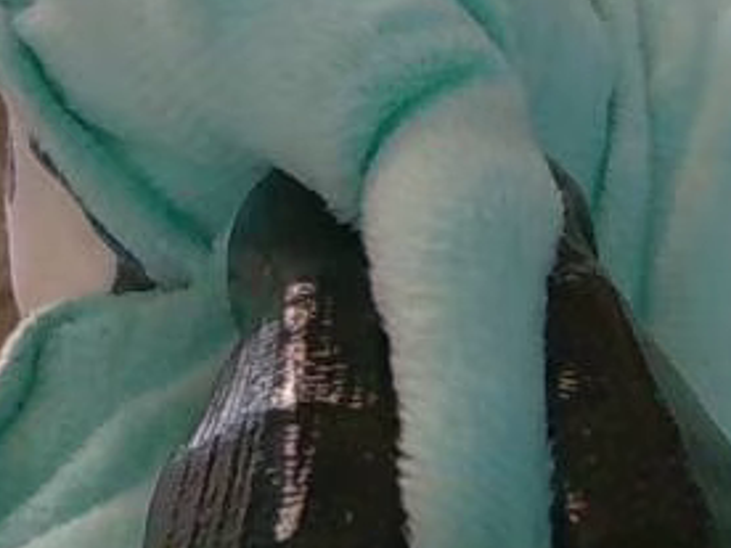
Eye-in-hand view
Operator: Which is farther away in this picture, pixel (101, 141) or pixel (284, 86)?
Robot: pixel (101, 141)
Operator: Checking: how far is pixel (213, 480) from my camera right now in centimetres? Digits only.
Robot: 6.5
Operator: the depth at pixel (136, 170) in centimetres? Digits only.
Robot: 10.6
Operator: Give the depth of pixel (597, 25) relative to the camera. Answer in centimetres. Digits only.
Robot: 12.7
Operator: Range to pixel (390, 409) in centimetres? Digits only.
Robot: 6.4
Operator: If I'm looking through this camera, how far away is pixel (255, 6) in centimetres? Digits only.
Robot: 8.2
